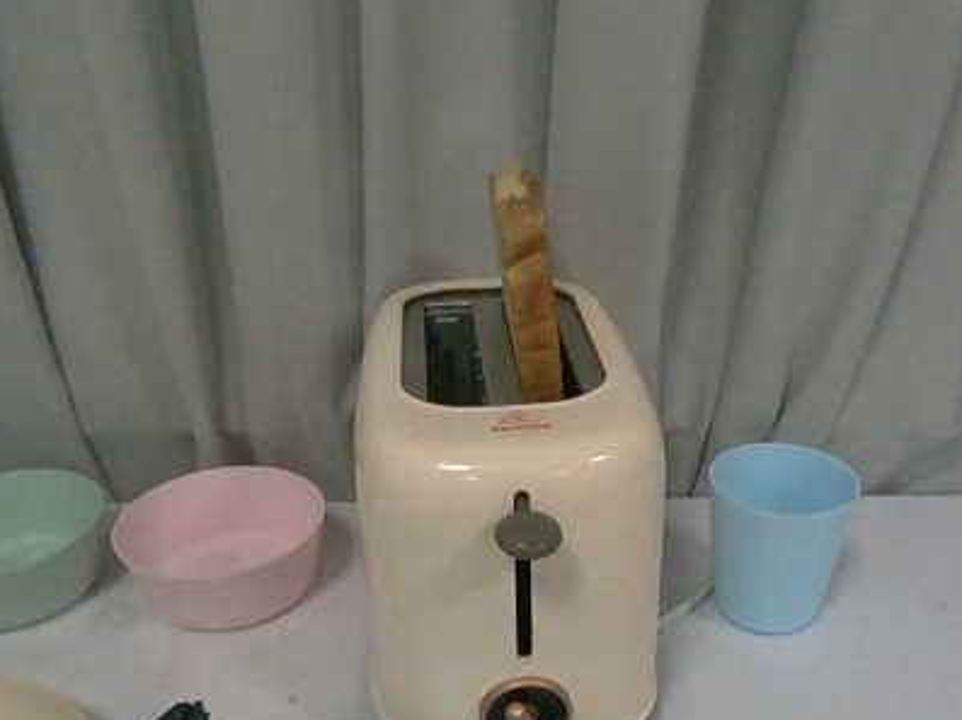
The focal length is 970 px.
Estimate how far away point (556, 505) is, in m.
0.36
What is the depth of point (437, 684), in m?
0.40
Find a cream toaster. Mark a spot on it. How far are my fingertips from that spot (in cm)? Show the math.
Where the fingertips would meet: pixel (559, 708), depth ≈ 10.0 cm
Cream toaster: pixel (512, 515), depth ≈ 35.4 cm
Forward = object depth - fingertip depth = 35.4 - 10.0 = 25.4 cm
Right of the fingertips ≈ 0.3 cm
Down from the fingertips ≈ -1.4 cm
Straight-line distance = √(forward² + right² + down²) = √(25.4² + 0.3² + (-1.4)²) = 25.4 cm
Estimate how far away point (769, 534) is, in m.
0.48
